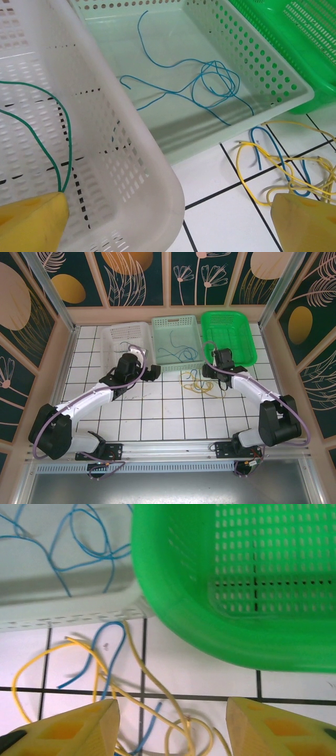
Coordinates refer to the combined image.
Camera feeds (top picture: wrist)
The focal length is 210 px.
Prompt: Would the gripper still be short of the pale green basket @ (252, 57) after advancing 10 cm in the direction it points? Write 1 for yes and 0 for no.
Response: 1

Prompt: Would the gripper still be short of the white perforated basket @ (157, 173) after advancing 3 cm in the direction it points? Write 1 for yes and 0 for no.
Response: 1

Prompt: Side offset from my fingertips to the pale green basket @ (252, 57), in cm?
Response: The left-right offset of the pale green basket @ (252, 57) with respect to the end effector is 14.1 cm to the right.

